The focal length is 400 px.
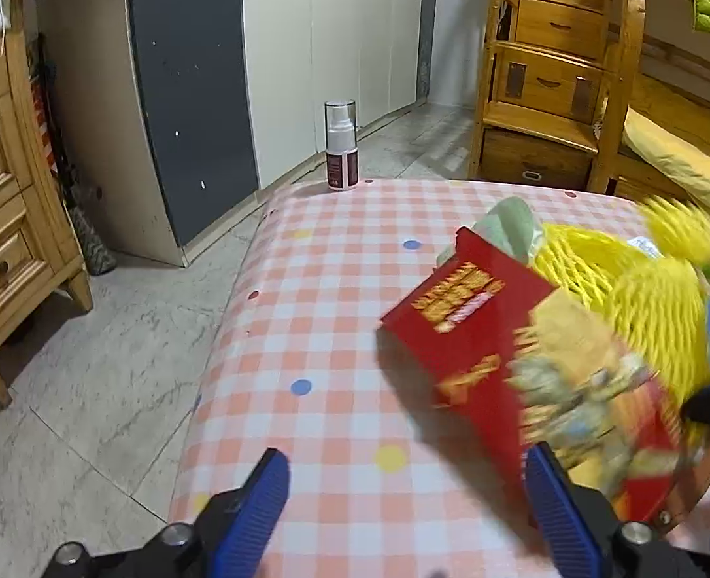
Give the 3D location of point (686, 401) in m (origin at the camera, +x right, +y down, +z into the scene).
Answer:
(0.150, 0.045, 0.132)

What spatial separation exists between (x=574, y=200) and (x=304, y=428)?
39.5 cm

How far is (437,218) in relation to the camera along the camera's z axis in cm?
36.5

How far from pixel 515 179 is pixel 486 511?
4.795 feet

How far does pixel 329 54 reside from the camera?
1.40 m

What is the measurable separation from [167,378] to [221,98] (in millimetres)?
753

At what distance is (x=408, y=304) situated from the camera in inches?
9.08

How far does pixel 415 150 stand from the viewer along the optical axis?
1762 mm

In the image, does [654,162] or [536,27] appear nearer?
[654,162]

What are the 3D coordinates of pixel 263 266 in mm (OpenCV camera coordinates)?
(-73, -19, 319)

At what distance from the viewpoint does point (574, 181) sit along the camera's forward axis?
1285mm

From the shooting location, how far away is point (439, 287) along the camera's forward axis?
0.23 metres

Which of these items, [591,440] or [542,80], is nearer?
[591,440]

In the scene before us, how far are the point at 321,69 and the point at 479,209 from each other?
130.4cm

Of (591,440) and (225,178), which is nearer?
(591,440)

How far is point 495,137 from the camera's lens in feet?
4.35

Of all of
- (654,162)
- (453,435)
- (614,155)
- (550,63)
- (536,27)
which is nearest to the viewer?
(453,435)

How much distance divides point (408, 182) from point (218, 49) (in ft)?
2.80

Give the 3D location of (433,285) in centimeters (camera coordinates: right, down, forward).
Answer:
(4.5, -0.2, 22.9)

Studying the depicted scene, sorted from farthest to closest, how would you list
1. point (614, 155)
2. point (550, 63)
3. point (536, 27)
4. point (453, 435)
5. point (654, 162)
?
point (536, 27), point (550, 63), point (614, 155), point (654, 162), point (453, 435)

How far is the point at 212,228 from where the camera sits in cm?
115.4

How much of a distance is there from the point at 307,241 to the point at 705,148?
1.78m

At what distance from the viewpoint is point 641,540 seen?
54mm
